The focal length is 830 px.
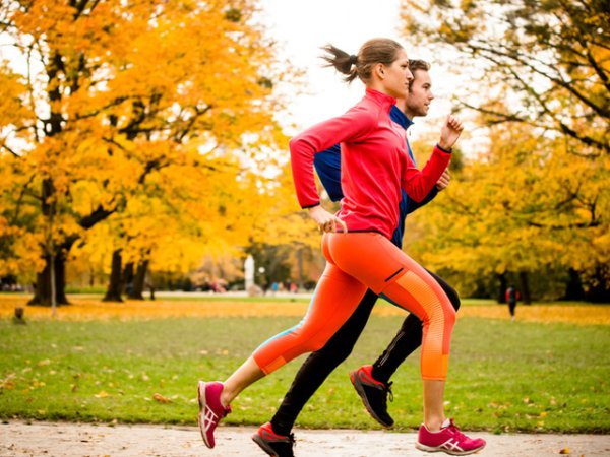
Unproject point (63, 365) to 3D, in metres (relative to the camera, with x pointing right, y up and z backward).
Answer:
(-3.06, -1.73, -10.47)

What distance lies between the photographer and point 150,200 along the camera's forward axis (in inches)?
1224

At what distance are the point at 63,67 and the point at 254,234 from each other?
486 inches

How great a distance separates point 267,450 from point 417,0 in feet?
51.5

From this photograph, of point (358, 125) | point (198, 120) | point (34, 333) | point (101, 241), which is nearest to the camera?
point (358, 125)

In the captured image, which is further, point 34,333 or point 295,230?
point 295,230

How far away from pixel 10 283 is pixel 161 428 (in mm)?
75667

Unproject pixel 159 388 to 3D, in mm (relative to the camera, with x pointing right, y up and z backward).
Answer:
(-1529, -1679, -8672)

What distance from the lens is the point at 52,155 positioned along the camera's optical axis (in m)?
20.4

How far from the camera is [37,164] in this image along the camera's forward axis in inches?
796

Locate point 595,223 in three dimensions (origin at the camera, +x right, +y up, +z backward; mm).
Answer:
(8180, 129, -23312)

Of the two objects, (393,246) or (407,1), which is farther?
(407,1)

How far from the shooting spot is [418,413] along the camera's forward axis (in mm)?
7281

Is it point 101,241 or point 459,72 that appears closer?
point 459,72

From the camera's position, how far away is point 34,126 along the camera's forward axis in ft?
71.1

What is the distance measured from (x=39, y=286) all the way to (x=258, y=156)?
30.8 ft

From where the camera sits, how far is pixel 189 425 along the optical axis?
635 centimetres

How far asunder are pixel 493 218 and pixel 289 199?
730 cm

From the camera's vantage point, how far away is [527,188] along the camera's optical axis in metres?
22.9

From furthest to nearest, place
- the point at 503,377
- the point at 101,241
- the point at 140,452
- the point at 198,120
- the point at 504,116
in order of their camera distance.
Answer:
the point at 101,241 → the point at 198,120 → the point at 504,116 → the point at 503,377 → the point at 140,452

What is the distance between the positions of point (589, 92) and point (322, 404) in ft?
39.8

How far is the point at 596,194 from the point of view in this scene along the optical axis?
21281 millimetres

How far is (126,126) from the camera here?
2631 cm
